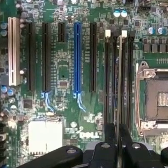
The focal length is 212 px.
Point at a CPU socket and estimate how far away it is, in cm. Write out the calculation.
Pixel: (163, 99)
Endpoints: (164, 68), (164, 129)
Size in the image = 129 - 68 = 61 px
True size ≈ 8.2 cm
Depth = focal length · true size / size in the image = 212 · 8.2 / 61 = 28.5 cm
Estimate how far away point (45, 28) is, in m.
0.269
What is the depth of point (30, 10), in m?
0.276
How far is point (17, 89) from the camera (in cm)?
28.2
